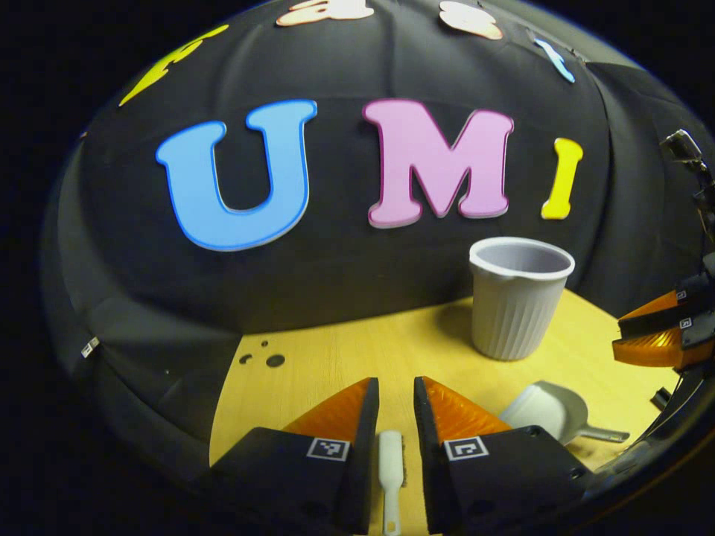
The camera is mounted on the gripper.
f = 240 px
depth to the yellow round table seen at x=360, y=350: 55.9 cm
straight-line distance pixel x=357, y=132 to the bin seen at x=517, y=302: 44.1 cm
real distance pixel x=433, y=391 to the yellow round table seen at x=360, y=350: 47.7 cm
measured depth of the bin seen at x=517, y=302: 32.9 cm
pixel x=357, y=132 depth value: 36.8 cm
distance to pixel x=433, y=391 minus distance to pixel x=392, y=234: -37.6 cm
